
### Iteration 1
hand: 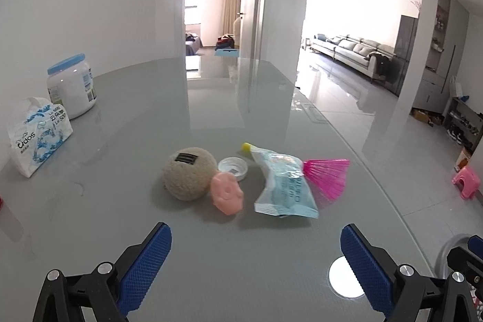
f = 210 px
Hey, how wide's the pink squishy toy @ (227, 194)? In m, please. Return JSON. {"value_m": 0.037}

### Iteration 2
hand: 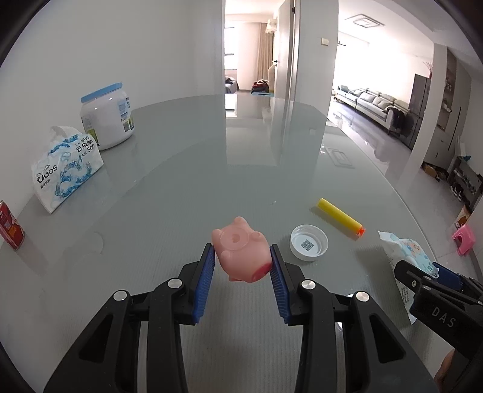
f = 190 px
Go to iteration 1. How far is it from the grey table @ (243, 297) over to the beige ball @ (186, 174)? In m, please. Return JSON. {"value_m": 0.145}
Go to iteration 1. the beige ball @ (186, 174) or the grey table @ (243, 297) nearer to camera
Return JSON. {"value": "grey table"}
